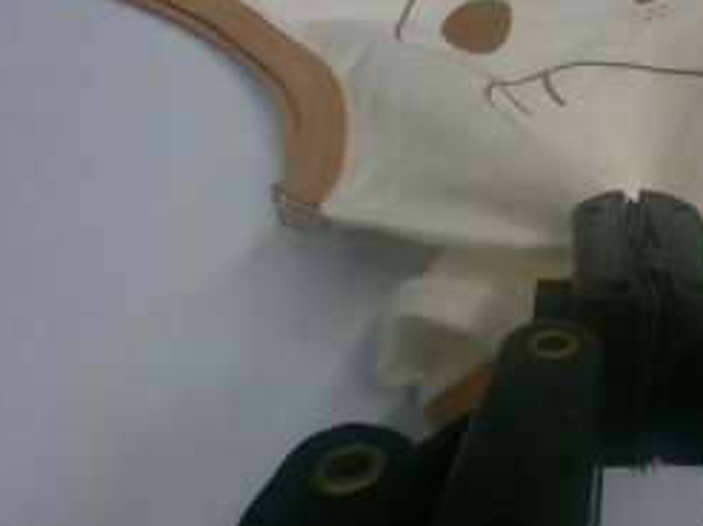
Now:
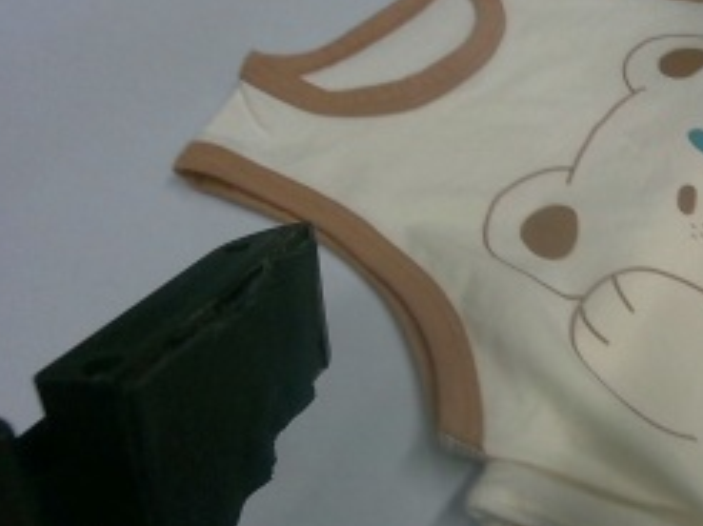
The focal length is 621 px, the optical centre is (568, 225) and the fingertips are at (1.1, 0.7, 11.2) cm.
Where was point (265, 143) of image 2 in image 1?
out of view
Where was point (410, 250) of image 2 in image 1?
[306, 41]
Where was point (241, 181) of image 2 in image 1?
out of view
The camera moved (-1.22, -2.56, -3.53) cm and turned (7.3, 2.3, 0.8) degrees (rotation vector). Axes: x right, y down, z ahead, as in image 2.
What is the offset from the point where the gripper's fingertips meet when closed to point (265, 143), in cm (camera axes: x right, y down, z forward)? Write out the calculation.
Match in image 1: out of view, so can't triangulate
Depth by eye ≈ 22.6 cm
Right of the camera = (x − centre x) × depth ÷ focal length = (265 − 568) × 22.6 ÷ 621 = -11.0 cm
Down from the camera = (y − centre y) × depth ÷ focal length = (143 − 225) × 22.6 ÷ 621 = -3.0 cm
Offset = (right, down, depth) − fingertips = (-11.0, -3.0, 22.6) − (1.1, 0.7, 11.2) = (-12.1, -3.7, 11.4) cm
Would the fingertips close on that exact spot? no
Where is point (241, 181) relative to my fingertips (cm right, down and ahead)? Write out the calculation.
Match in image 1: out of view, so can't triangulate
Depth by eye ≈ 21.2 cm
Right of the camera = (x − centre x) × depth ÷ focal length = (241 − 568) × 21.2 ÷ 621 = -11.2 cm
Down from the camera = (y − centre y) × depth ÷ focal length = (181 − 225) × 21.2 ÷ 621 = -1.5 cm
Offset = (right, down, depth) − fingertips = (-11.2, -1.5, 21.2) − (1.1, 0.7, 11.2) = (-12.3, -2.2, 10.0) cm
Would the fingertips close on that exact spot? no
